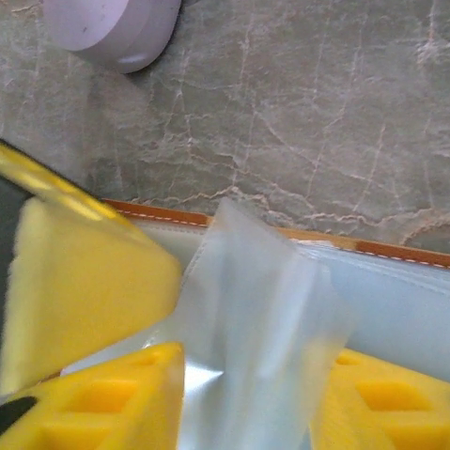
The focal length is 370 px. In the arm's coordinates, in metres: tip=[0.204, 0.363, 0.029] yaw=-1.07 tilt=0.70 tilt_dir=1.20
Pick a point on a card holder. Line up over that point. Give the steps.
Card holder: at (447, 309)
Where the gripper would land: (245, 359)
Offset right in the picture ≈ 0.046 m
Offset up in the picture ≈ 0.015 m
Picture right, in the arm's axes = (cos(yaw), sin(yaw)) = (cos(-1.07), sin(-1.07)) = (0.480, -0.877)
Picture up, in the arm's axes = (-sin(yaw), cos(yaw)) = (0.877, 0.480)
Move = offset right × picture right + offset up × picture up = 0.046 × (0.480, -0.877) + 0.015 × (0.877, 0.480) = (0.035, -0.033) m
Target = tip + move = (0.204, 0.363) + (0.035, -0.033) = (0.239, 0.330) m
Distance to move = √(0.035² + (-0.033)²) = 0.048 m
Already lined up (within 0.02 m)? 0.048 ≥ 0.02, so no
